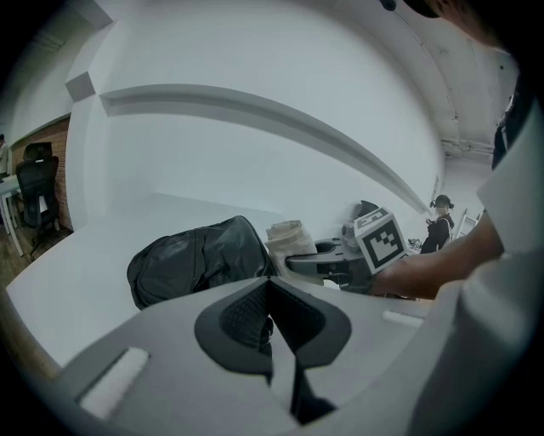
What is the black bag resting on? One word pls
Table
Is the spot at pixel (335, 272) or the spot at pixel (316, 171) the nearer one? Use a full sentence.
Looking at the spot at pixel (335, 272) and the spot at pixel (316, 171), what sits nearer the lens is the spot at pixel (335, 272).
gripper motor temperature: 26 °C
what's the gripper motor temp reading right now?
The gripper motor is reading 26 °C.
What distance is the spot at pixel (366, 114) from the camera at (metres)? Use a full sentence.
The camera sees the spot at pixel (366, 114) at a depth of 0.728 m.
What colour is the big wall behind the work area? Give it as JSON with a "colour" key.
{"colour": "white"}
How much more depth does the backpack at pixel (196, 260) have than the spot at pixel (290, 238) (metres)? Use a full sentence.
The distance from the camera to the backpack at pixel (196, 260) minus the distance to the spot at pixel (290, 238) comes out to 0.033 m.
Is the distance from the camera to the spot at pixel (316, 310) smaller than the distance from the camera to the spot at pixel (331, 108)? Answer yes or no.
yes
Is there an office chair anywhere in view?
Yes, there's an office chair over on the left.
